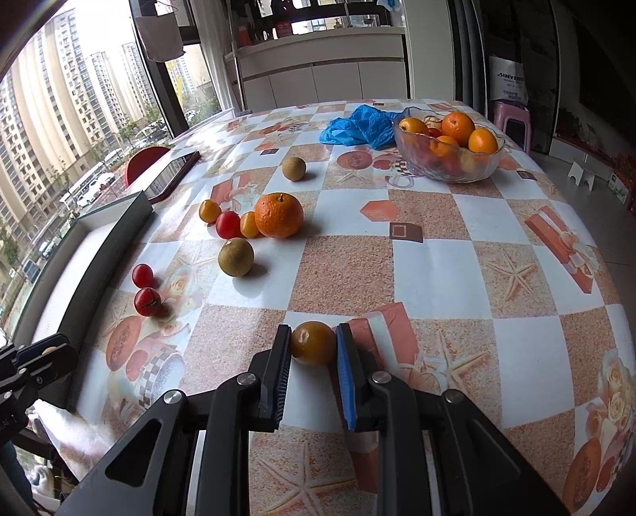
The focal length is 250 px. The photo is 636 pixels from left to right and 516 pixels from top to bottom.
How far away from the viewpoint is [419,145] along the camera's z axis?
18.5 cm

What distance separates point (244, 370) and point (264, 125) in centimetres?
49.1

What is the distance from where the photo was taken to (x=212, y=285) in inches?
6.81

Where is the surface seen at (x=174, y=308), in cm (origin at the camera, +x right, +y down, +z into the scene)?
(-10.5, 2.8, 16.5)

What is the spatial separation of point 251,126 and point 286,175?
0.332 m

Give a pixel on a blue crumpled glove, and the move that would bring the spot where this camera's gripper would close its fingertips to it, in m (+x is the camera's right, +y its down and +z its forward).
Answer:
(358,127), offset (0.057, -0.218, 0.137)

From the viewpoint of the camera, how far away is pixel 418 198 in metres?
0.198

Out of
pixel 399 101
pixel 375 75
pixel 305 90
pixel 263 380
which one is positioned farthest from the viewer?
pixel 305 90

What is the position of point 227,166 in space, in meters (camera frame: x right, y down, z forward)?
(-0.125, -0.155, 0.322)

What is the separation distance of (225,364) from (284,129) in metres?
0.410

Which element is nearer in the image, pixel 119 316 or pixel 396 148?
pixel 119 316

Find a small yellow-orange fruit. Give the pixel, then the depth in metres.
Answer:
[313,343], 0.108 metres

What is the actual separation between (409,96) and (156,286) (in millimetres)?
1637

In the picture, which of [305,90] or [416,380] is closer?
[416,380]

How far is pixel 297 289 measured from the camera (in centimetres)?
15.7

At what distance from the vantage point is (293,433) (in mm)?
100

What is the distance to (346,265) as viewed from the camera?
0.162 meters

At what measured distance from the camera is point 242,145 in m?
0.378

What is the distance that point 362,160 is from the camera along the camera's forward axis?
0.843ft
